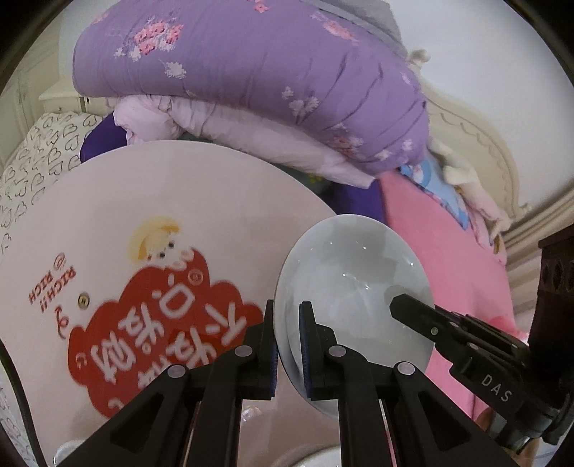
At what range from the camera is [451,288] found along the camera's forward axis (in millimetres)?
763

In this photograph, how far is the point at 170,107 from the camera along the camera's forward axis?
48.5 centimetres

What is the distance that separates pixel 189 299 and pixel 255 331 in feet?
0.57

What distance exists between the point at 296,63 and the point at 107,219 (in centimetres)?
44.1

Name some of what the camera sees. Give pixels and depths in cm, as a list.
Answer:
- round pink table (118,201): 24.6 cm
- folded purple quilt (251,72): 36.4 cm
- pale blue plate (352,284): 17.4 cm

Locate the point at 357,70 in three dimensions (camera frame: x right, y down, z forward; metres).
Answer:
(0.162, -0.393, 0.377)

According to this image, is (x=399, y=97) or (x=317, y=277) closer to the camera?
(x=317, y=277)

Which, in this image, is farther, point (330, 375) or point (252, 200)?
point (252, 200)

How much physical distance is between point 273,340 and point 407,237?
793 millimetres

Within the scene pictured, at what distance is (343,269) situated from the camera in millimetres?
171

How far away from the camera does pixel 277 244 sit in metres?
0.32

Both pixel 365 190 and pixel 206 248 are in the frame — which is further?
pixel 365 190

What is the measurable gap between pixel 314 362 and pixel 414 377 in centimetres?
3.8

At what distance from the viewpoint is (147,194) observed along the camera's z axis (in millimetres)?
268

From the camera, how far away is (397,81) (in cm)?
40.6

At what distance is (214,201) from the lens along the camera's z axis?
0.31 metres

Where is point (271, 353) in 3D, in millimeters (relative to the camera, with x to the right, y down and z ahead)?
(-5, 41, 83)

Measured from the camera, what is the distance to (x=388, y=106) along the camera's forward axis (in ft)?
1.40
